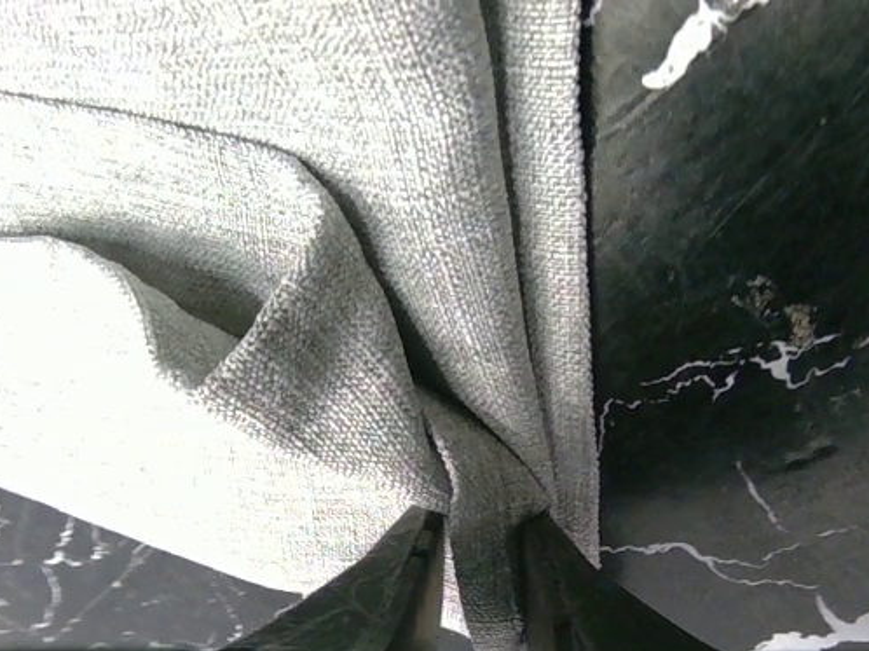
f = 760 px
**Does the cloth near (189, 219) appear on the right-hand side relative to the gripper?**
no

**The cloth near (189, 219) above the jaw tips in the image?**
yes

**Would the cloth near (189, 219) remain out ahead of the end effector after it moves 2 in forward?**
no

